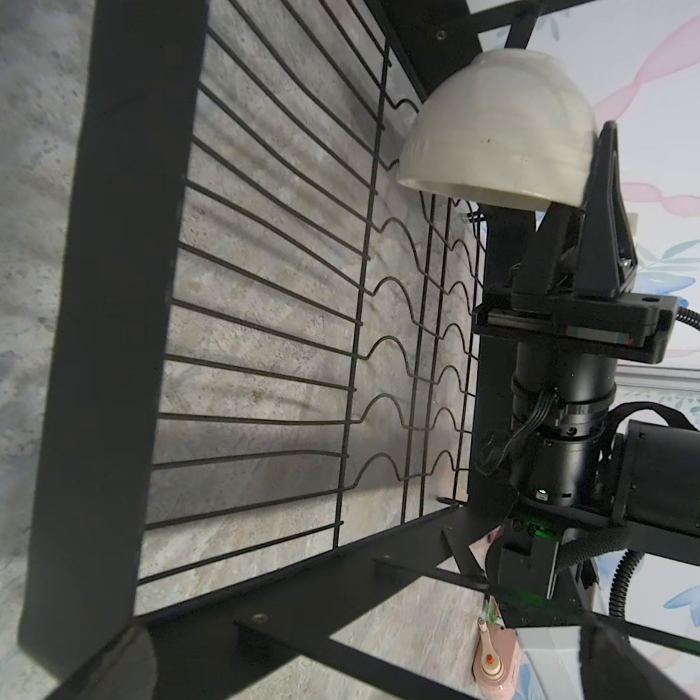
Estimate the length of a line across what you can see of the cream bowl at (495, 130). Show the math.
True size ≈ 9.0 cm
Opposite edges: (419, 109), (593, 144)
Size in pixels = sqrt((593 - 419)^2 + (144 - 109)^2) = 177 px
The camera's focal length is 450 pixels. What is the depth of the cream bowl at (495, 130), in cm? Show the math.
Distance from the camera = focal length * true size / size in pixels = 450 * 9.0 / 177 = 22.9 cm
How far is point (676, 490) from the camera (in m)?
0.248
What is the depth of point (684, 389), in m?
0.793
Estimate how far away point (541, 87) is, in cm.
21.7
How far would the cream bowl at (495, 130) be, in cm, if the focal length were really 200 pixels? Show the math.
Distance from the camera = focal length * true size / size in pixels = 200 * 9.0 / 177 = 10.2 cm
